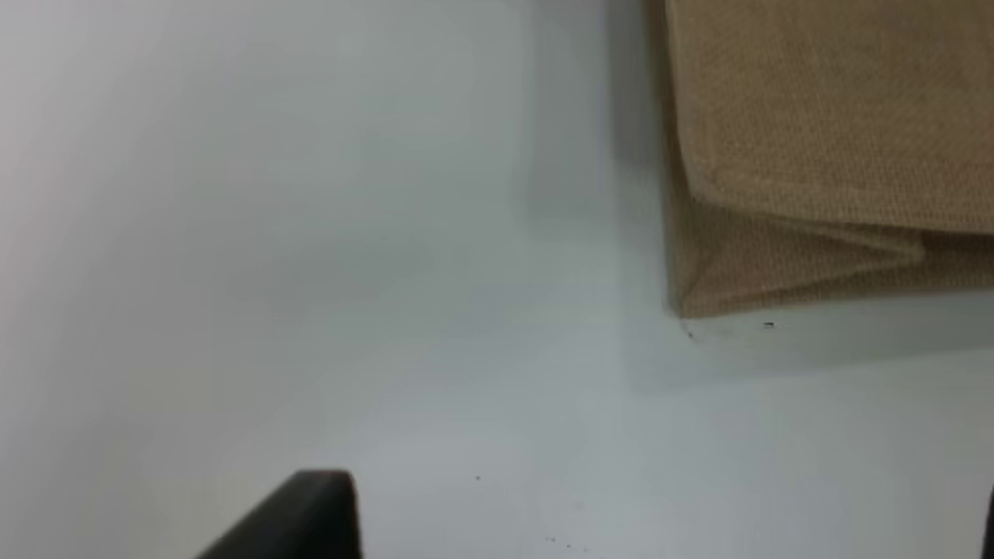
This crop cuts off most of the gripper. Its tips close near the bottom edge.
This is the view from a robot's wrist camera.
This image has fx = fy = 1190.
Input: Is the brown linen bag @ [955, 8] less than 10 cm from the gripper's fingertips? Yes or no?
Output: No.
